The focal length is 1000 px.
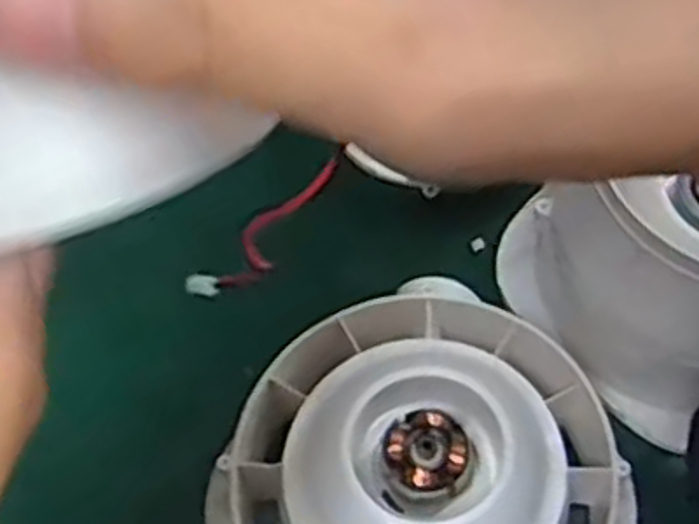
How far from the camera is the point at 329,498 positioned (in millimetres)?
320

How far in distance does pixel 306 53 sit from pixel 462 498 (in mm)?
226

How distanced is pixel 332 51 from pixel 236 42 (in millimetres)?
12

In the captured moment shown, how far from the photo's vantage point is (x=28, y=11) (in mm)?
131

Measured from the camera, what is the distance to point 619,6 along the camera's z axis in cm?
13.7

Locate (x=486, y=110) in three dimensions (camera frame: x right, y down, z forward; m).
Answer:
(0.019, -0.020, 0.135)

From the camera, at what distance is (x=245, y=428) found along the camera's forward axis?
34.3cm

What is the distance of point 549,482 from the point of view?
327mm

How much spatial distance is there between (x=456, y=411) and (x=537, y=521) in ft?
0.153

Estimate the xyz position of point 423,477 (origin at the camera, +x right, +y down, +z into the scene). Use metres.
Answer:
(0.024, 0.068, 0.314)

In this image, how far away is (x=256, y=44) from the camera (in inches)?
5.19

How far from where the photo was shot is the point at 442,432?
1.050ft

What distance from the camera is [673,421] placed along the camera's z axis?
0.382 meters

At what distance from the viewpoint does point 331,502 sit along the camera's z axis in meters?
0.320

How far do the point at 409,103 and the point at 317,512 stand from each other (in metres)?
0.213

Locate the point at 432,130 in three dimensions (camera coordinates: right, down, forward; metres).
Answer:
(0.011, -0.018, 0.135)
